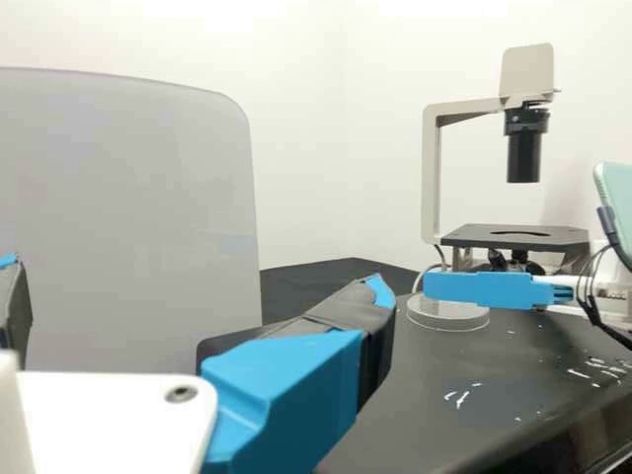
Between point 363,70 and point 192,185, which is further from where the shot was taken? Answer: Point 363,70.
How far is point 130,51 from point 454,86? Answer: 785 mm.
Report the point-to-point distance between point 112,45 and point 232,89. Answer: 299 mm.
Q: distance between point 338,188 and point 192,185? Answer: 1015 mm.
